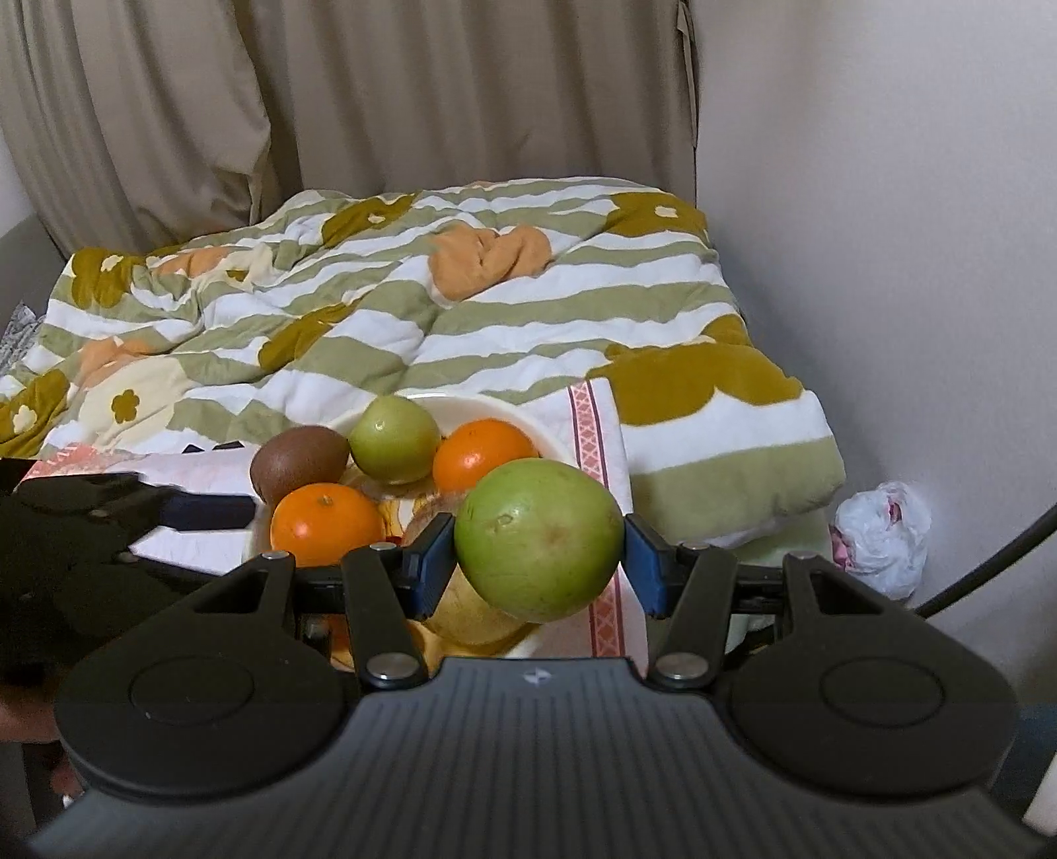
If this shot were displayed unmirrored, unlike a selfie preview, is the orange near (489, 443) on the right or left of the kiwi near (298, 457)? right
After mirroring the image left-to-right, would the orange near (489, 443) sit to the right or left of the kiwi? left
